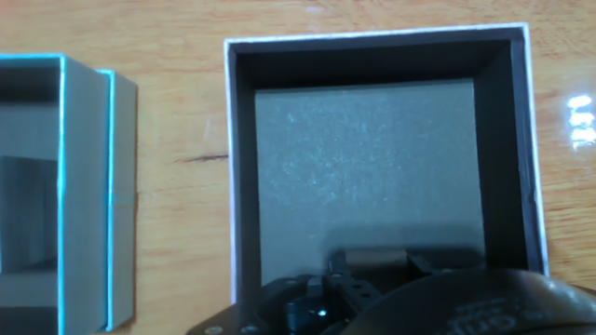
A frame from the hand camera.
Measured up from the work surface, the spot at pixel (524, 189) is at 69 mm.
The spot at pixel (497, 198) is 33 mm above the work surface.
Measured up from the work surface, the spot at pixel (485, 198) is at 17 mm.
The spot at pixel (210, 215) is 0 mm above the work surface.
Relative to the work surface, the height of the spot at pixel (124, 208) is 19 mm.
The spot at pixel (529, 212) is 71 mm above the work surface.
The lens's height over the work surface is 278 mm.
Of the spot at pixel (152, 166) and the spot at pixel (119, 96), the spot at pixel (152, 166) is lower.
